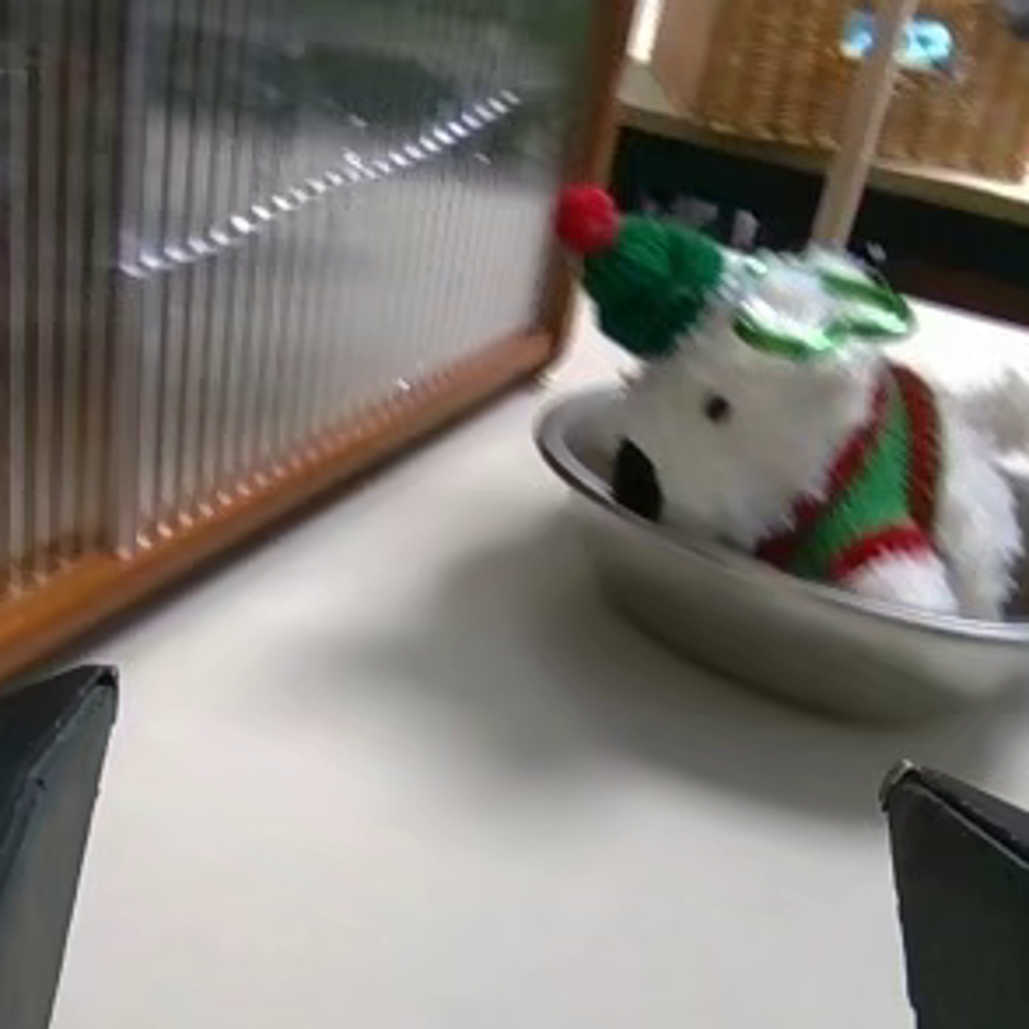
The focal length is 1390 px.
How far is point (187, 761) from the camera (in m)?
0.293
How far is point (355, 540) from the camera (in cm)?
38.7
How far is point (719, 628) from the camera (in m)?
0.334
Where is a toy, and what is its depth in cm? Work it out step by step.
Pixel: (799, 449)
Edges: (728, 541), (843, 255)
Size in the image = √((843 - 728)² + (541 - 255)²) = 308 px
Actual size ≈ 7.4 cm
Depth = focal length × actual size / size in the image = 1390 × 7.4 / 308 = 33.4 cm
